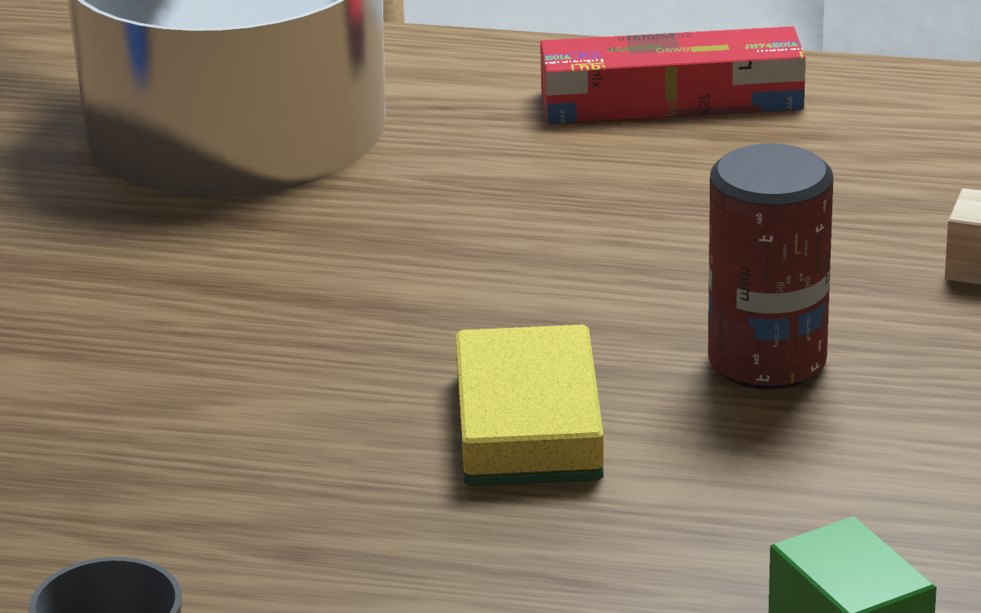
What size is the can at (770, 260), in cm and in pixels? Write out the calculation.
True span ~ 13.4 cm
Endpoints: (768, 388), (772, 143)
Apparent span = sqrt((772 - 768)**2 + (388 - 143)**2) = 245 px
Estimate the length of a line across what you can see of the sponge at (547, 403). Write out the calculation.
True span ~ 7.4 cm
Endpoints: (459, 408), (599, 401)
Apparent span = sqrt((599 - 459)**2 + (408 - 401)**2) = 140 px
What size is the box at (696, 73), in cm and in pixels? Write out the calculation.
True span ~ 17.0 cm
Endpoints: (541, 82), (804, 67)
Apparent span = sqrt((804 - 541)**2 + (82 - 67)**2) = 263 px
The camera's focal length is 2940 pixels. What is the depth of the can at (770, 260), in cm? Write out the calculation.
Depth = focal length * true span / apparent span = 2940 * 13.4 / 245 = 160.8 cm
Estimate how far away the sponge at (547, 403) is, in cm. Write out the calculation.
Depth = focal length * true span / apparent span = 2940 * 7.4 / 140 = 155.4 cm
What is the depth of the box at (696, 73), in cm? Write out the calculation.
Depth = focal length * true span / apparent span = 2940 * 17.0 / 263 = 190.0 cm
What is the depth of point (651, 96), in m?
1.89
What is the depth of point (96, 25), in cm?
179.6
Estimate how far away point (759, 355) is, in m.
1.60
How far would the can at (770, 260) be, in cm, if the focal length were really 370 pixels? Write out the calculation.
Depth = focal length * true span / apparent span = 370 * 13.4 / 245 = 20.2 cm
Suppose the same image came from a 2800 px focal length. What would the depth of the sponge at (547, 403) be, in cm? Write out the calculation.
Depth = focal length * true span / apparent span = 2800 * 7.4 / 140 = 148.0 cm
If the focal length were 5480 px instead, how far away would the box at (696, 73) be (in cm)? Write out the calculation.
Depth = focal length * true span / apparent span = 5480 * 17.0 / 263 = 354.2 cm
